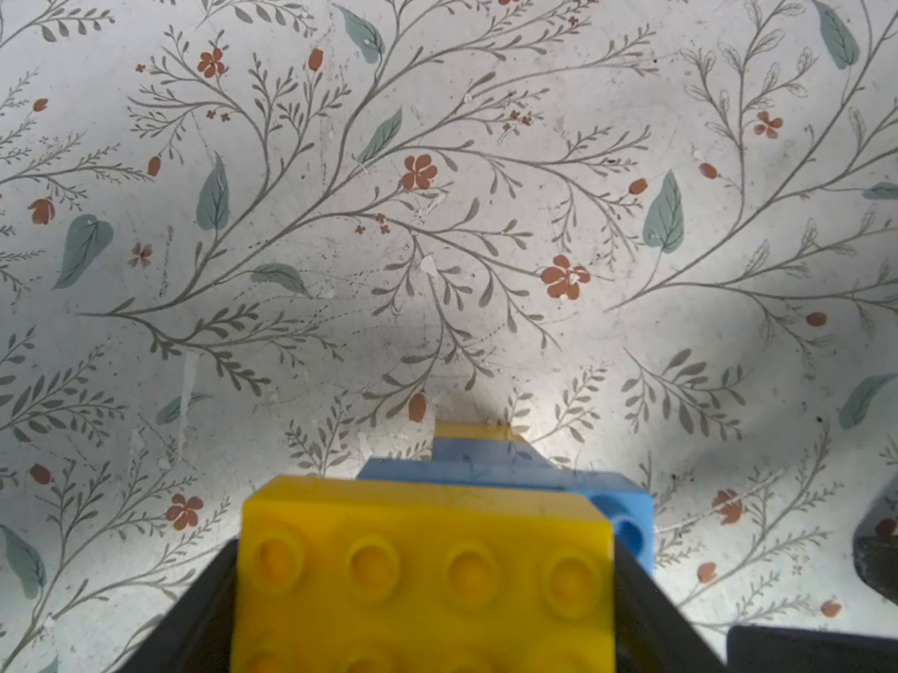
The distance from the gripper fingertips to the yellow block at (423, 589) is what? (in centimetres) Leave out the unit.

1.7

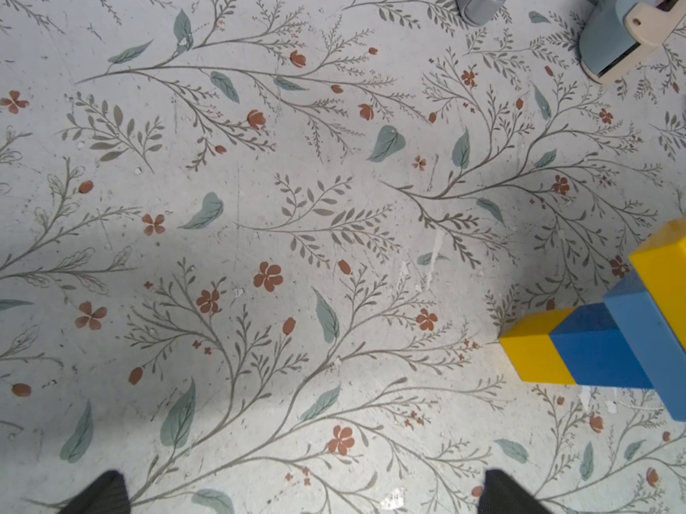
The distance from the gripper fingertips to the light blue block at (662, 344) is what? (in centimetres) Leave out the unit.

17.2

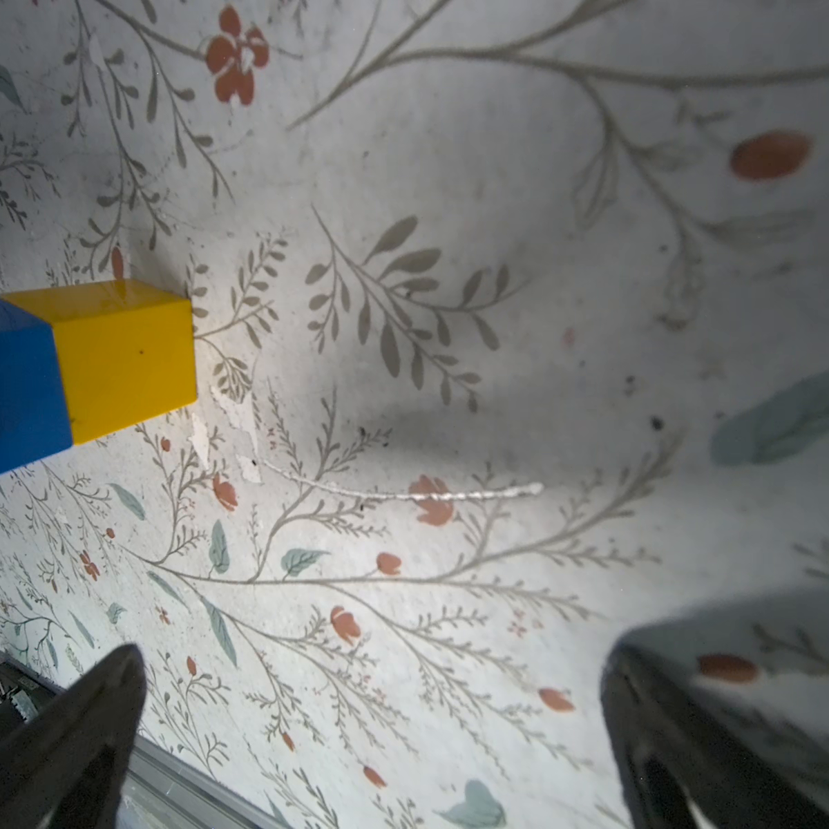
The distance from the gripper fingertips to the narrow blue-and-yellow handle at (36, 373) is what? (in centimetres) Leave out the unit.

10.2

